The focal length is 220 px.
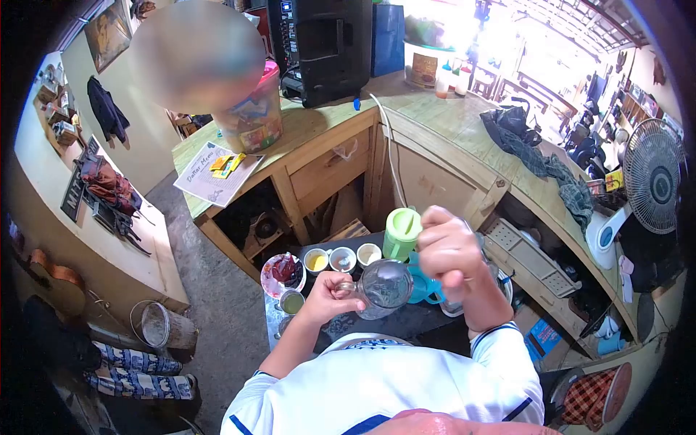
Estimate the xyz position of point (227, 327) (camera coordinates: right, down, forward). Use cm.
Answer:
(-93.0, 85.6, 130.6)

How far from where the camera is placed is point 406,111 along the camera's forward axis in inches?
31.48

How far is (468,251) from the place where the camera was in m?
0.187

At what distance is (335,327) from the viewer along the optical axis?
64.6cm

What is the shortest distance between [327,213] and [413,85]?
2.572 ft

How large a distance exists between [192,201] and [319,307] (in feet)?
1.784

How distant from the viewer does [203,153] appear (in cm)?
67.4

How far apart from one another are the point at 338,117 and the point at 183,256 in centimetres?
189.9

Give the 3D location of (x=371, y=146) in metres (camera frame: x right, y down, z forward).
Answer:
(0.088, -0.302, 0.998)

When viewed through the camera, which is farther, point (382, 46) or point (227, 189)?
point (382, 46)

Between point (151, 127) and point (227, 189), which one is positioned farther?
point (151, 127)

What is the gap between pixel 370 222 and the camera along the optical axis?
1445 mm

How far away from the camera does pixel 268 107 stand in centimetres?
58.9

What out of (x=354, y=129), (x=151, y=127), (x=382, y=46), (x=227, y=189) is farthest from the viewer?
(x=151, y=127)

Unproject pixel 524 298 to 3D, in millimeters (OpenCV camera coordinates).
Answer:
(1140, 575, 1071)

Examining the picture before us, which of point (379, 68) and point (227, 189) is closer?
point (227, 189)

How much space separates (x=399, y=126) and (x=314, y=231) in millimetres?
626

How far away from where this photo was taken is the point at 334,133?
0.766 m

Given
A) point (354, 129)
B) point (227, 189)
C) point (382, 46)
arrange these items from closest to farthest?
point (227, 189) → point (354, 129) → point (382, 46)

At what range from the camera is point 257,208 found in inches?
36.28

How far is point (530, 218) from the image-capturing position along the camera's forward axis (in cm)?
82.8

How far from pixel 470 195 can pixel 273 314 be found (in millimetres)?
836

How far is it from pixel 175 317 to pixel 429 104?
6.581ft
